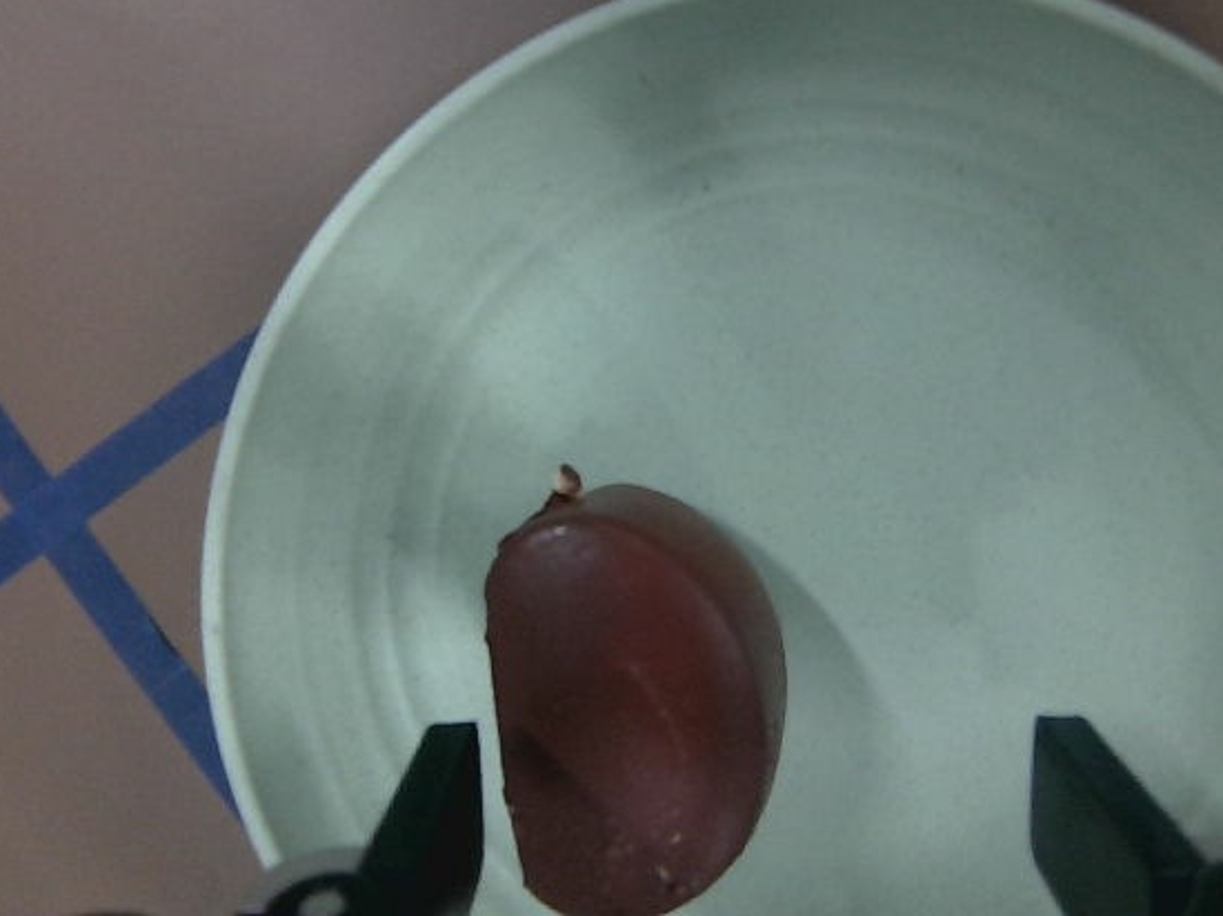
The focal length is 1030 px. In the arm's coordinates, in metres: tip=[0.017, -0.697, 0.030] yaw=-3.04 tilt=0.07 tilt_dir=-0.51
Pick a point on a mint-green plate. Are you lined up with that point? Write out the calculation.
Mint-green plate: pixel (952, 294)
Where the gripper would land: (750, 755)
Gap right in the picture ≈ 0.035 m
Gap up in the picture ≈ 0.072 m
Picture right, in the arm's axes = (cos(yaw), sin(yaw)) = (cos(-3.04), sin(-3.04)) = (-0.995, -0.101)
Picture up, in the arm's axes = (-sin(yaw), cos(yaw)) = (0.101, -0.995)
Move = gap right * picture right + gap up * picture up = 0.035 * (-0.995, -0.101) + 0.072 * (0.101, -0.995) = (-0.028, -0.075) m
New position = tip + move = (0.017, -0.697) + (-0.028, -0.075) = (-0.011, -0.772) m
Length of the move = sqrt((-0.028)^2 + (-0.075)^2) = 0.080 m
Lined up (within 0.02 m)? 0.080 >= 0.02, so no
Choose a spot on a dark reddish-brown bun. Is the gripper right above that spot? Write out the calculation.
Dark reddish-brown bun: pixel (634, 705)
Where the gripper would land: (750, 755)
Gap right in the picture ≈ -0.017 m
Gap up in the picture ≈ 0.014 m
Picture right, in the arm's axes = (cos(yaw), sin(yaw)) = (cos(-3.04), sin(-3.04)) = (-0.995, -0.101)
Picture up, in the arm's axes = (-sin(yaw), cos(yaw)) = (0.101, -0.995)
Move = gap right * picture right + gap up * picture up = -0.017 * (-0.995, -0.101) + 0.014 * (0.101, -0.995) = (0.018, -0.012) m
New position = tip + move = (0.017, -0.697) + (0.018, -0.012) = (0.035, -0.709) m
Length of the move = sqrt(0.018^2 + (-0.012)^2) = 0.022 m
Lined up (within 0.02 m)? 0.022 >= 0.02, so no
